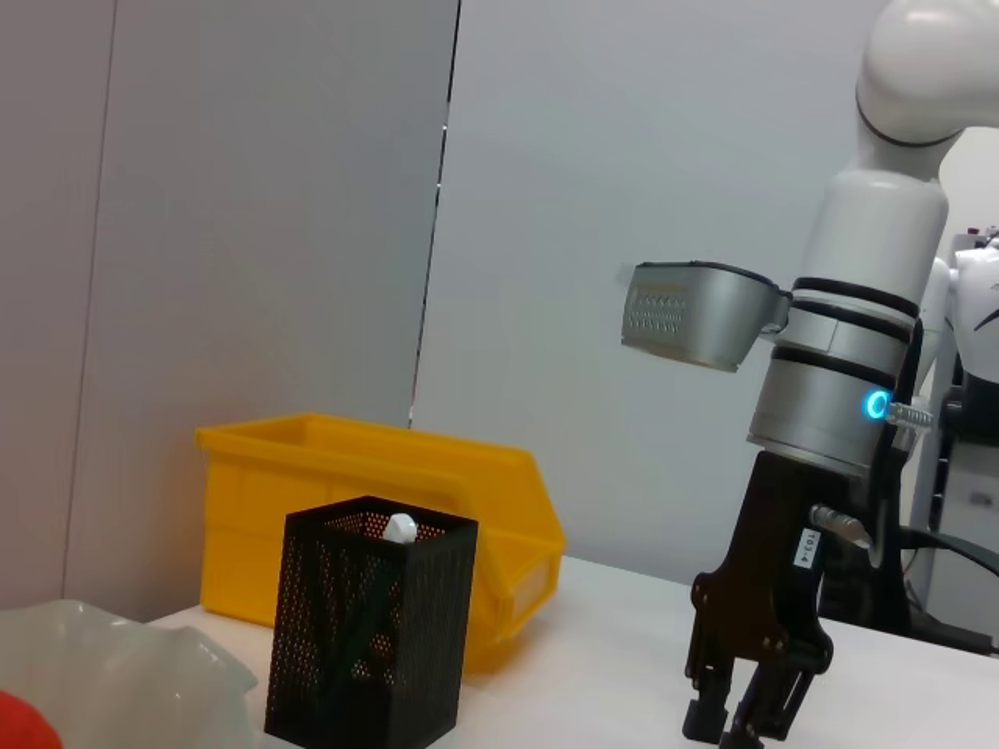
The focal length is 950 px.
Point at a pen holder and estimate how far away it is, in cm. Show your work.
Location: (369, 638)
Endpoints: (276, 616), (466, 635)
Size in pixels = sqrt((466 - 276)^2 + (635 - 616)^2) = 191 px
Physical size: about 9.6 cm
Distance = focal length * physical size / size in pixels = 950 * 9.6 / 191 = 47.7 cm
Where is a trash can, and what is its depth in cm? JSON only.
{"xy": [342, 470], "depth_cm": 56.7}
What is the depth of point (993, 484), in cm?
226.2
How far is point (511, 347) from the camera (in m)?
0.907
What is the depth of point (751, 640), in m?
0.469
